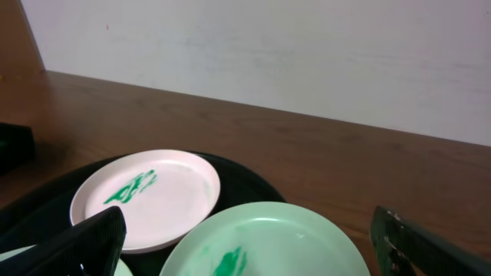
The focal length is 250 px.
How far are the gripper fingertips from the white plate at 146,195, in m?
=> 0.298 metres
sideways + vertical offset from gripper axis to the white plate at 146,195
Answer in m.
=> left 0.140 metres; down 0.151 metres
